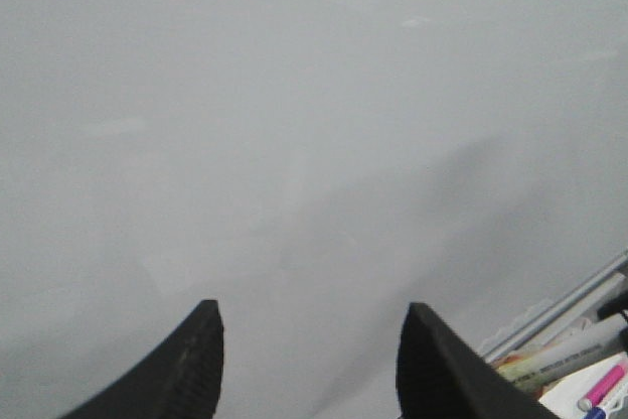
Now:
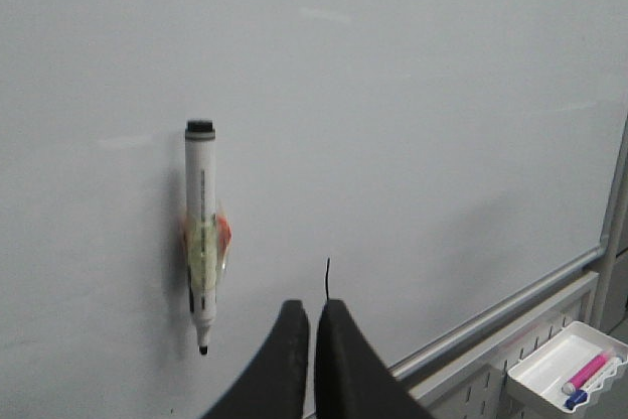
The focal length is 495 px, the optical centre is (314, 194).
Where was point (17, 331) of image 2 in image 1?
out of view
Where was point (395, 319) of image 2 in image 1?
hidden
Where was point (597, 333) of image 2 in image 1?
hidden
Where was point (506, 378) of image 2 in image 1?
hidden
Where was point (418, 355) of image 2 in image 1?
hidden
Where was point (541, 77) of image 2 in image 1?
[605, 85]
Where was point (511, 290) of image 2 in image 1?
[539, 312]
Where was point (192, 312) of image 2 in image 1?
hidden
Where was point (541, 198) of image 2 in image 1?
[584, 215]
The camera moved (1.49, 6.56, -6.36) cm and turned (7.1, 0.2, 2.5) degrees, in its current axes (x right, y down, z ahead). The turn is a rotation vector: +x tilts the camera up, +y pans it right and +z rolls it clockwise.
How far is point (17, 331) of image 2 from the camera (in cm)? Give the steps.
Same point in image 1: out of view, so can't triangulate
Depth by eye: about 22.8 cm
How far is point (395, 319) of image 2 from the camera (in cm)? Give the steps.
Same point in image 1: hidden, so can't triangulate
Depth by eye: about 42.2 cm
